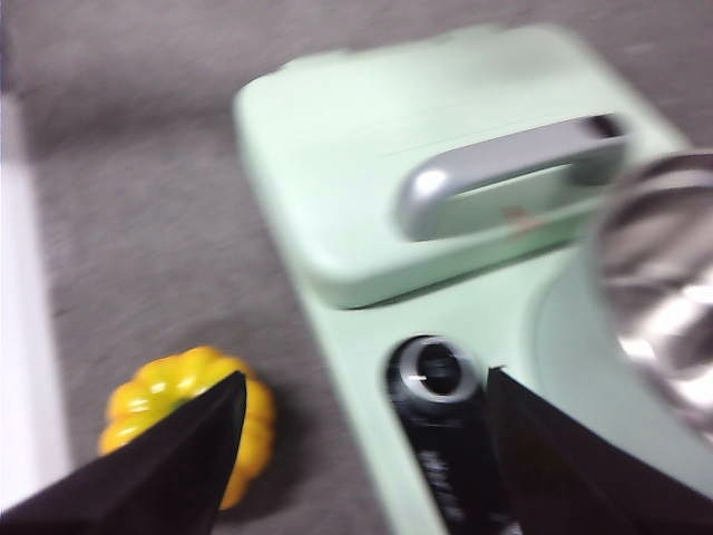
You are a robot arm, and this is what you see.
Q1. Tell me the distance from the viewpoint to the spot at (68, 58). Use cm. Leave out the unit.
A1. 45.4

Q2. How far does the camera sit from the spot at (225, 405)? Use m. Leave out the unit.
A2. 0.105

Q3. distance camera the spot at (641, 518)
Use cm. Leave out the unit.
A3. 6.6

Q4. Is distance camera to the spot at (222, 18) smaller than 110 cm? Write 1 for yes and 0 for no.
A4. 1

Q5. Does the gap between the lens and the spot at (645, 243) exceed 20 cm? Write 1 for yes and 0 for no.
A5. 1

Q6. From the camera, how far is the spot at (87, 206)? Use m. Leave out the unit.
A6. 0.367

